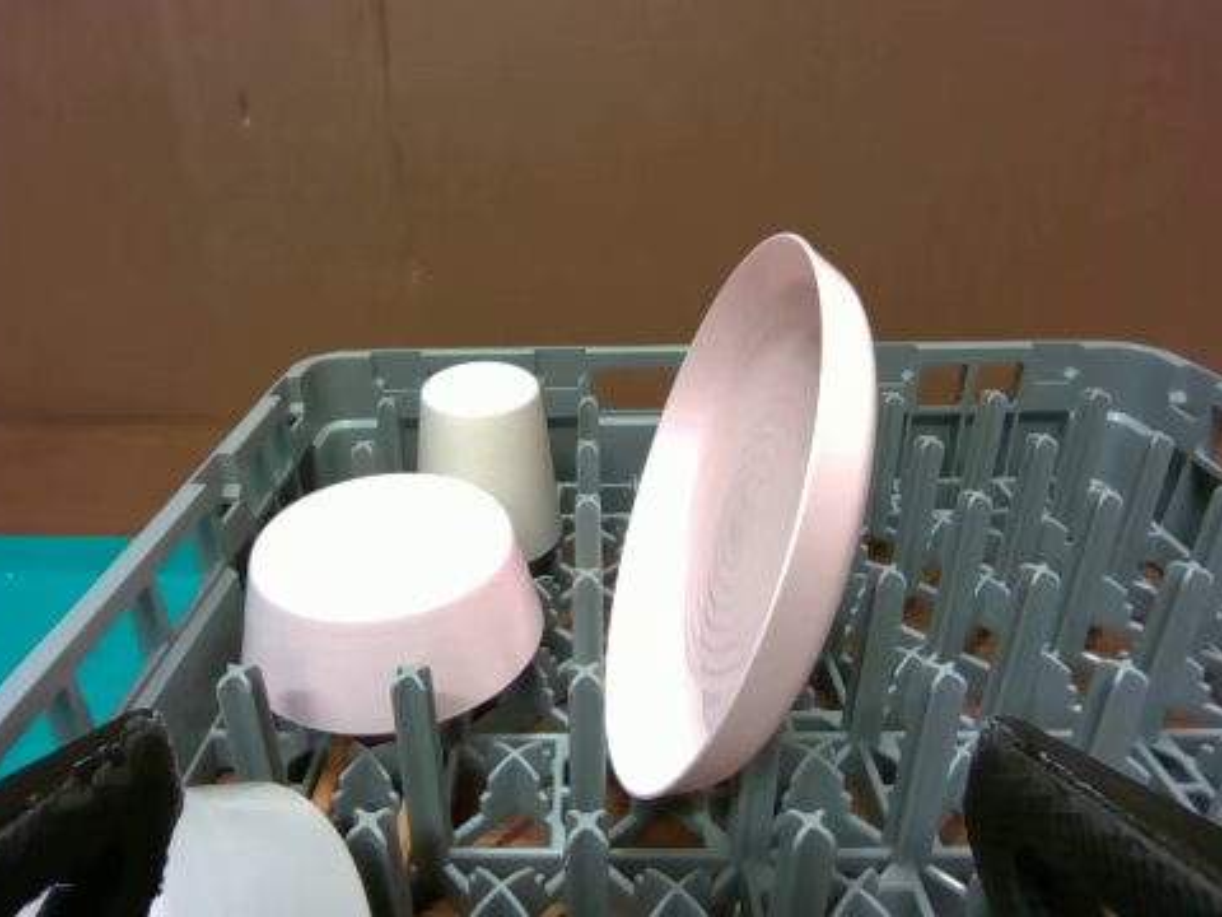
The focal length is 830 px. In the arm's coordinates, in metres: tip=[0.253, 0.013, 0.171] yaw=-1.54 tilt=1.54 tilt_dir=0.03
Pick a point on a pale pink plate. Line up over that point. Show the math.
Pale pink plate: pixel (742, 510)
Where the gripper would land: below the picture
Gap right in the picture ~ 0.060 m
Gap up in the picture ~ 0.186 m
Picture right, in the arm's axes = (cos(yaw), sin(yaw)) = (cos(-1.54), sin(-1.54)) = (0.031, -1.000)
Picture up, in the arm's axes = (-sin(yaw), cos(yaw)) = (1.000, 0.031)
Move = gap right * picture right + gap up * picture up = 0.060 * (0.031, -1.000) + 0.186 * (1.000, 0.031) = (0.188, -0.054) m
Target = tip + move = (0.253, 0.013) + (0.188, -0.054) = (0.441, -0.041) m
Length of the move = sqrt(0.188**2 + (-0.054)**2) = 0.196 m
Already lined up (within 0.02 m)? 0.196 >= 0.02, so no
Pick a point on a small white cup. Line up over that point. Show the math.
Small white cup: pixel (487, 419)
Where the gripper would land: below the picture
Gap right in the picture ~ -0.040 m
Gap up in the picture ~ 0.271 m
Picture right, in the arm's axes = (cos(yaw), sin(yaw)) = (cos(-1.54), sin(-1.54)) = (0.031, -1.000)
Picture up, in the arm's axes = (-sin(yaw), cos(yaw)) = (1.000, 0.031)
Move = gap right * picture right + gap up * picture up = -0.040 * (0.031, -1.000) + 0.271 * (1.000, 0.031) = (0.270, 0.048) m
Target = tip + move = (0.253, 0.013) + (0.270, 0.048) = (0.523, 0.061) m
Length of the move = sqrt(0.270**2 + 0.048**2) = 0.274 m
Already lined up (within 0.02 m)? 0.274 >= 0.02, so no
